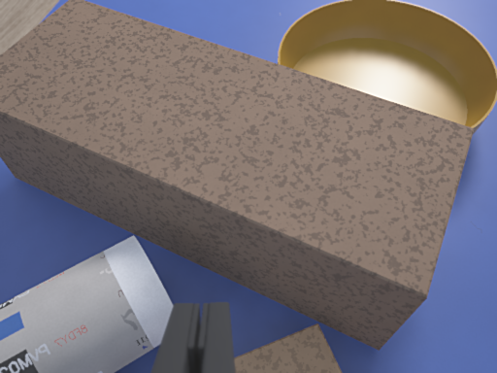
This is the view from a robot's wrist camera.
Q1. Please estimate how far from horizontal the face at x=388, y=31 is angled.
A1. 65 deg.

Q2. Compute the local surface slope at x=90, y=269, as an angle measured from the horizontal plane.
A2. 25 deg.

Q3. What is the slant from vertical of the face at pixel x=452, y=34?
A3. 4 deg.

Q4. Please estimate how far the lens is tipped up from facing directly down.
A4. 35 deg.

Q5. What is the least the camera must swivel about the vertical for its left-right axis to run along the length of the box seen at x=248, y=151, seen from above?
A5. 26 deg.

